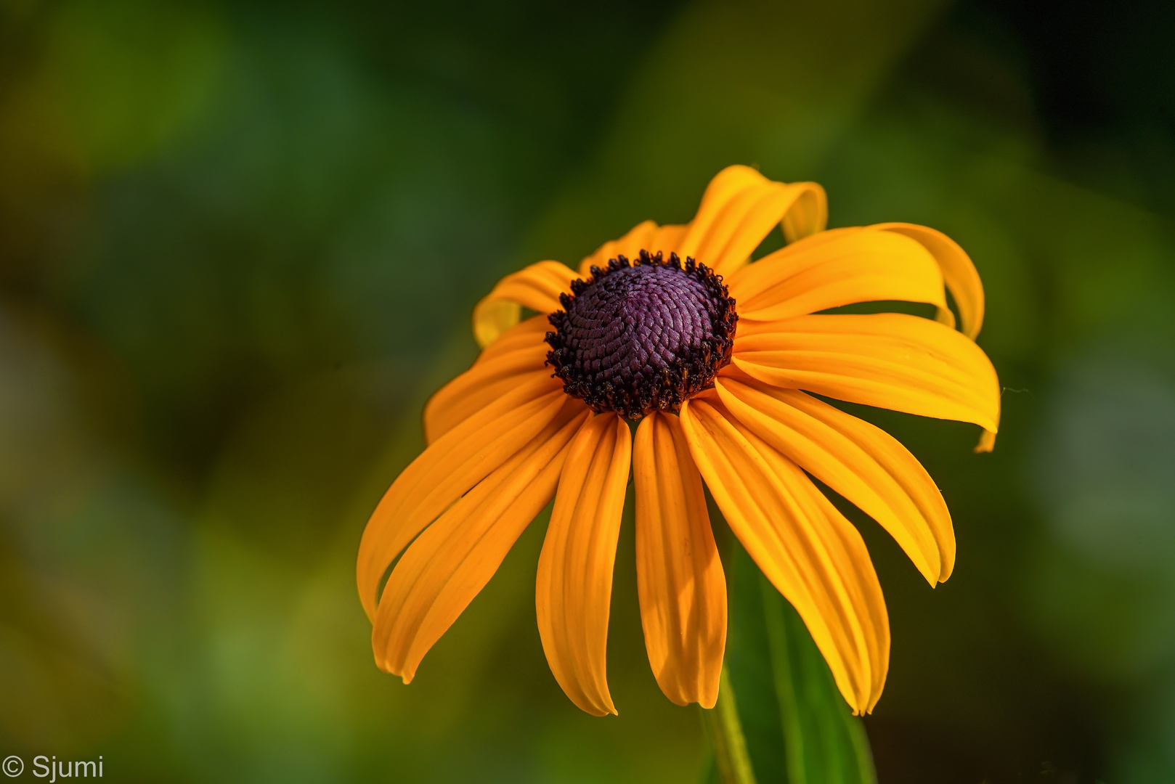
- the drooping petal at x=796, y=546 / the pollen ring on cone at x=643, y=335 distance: 1 inch
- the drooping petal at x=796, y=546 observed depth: 3 inches
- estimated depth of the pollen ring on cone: 4 inches
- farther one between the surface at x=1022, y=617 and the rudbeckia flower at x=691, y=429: the surface at x=1022, y=617
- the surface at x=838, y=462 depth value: 3 inches
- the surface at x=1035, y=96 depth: 5 inches
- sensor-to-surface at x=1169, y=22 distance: 4 inches
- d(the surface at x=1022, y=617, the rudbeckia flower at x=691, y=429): 3 inches
